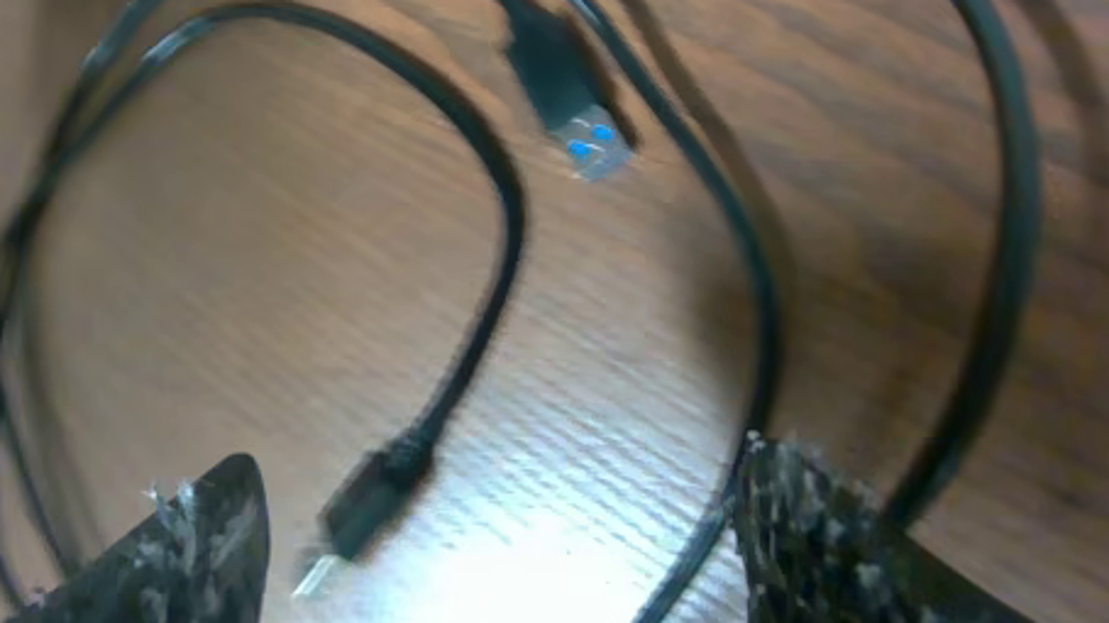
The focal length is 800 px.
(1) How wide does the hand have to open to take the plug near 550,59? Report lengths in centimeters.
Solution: 1.6 cm
